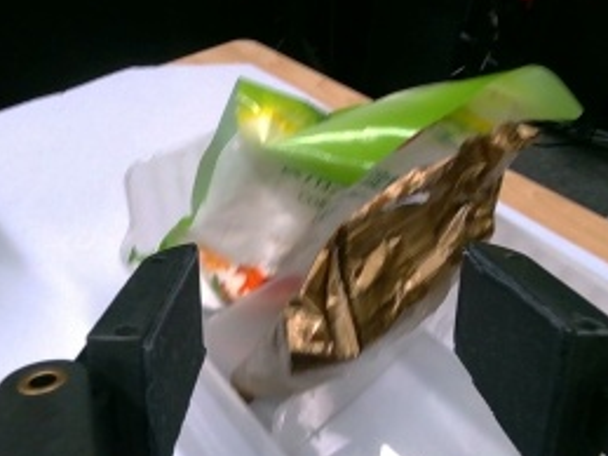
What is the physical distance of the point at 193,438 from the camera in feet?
0.817

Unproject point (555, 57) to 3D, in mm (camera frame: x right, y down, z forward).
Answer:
(851, -577, 1774)

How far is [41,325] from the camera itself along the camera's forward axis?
0.963ft

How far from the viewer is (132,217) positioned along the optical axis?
0.274 meters

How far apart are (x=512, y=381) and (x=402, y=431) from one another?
19.4 cm

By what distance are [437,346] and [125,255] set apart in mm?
183

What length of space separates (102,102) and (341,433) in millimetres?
382

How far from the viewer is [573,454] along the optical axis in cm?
7.3

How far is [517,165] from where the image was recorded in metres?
1.616

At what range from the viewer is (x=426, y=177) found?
0.436 feet

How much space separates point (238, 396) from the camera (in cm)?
21.5

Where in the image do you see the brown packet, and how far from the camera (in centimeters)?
[400, 255], 13.6 centimeters

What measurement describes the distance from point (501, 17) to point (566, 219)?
5.416ft

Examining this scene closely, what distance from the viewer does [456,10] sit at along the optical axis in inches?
58.15

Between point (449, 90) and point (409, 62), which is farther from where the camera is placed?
point (409, 62)

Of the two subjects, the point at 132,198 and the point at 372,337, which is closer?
the point at 372,337

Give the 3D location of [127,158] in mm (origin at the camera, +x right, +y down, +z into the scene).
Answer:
(-146, -57, 419)

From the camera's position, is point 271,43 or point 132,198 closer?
point 132,198
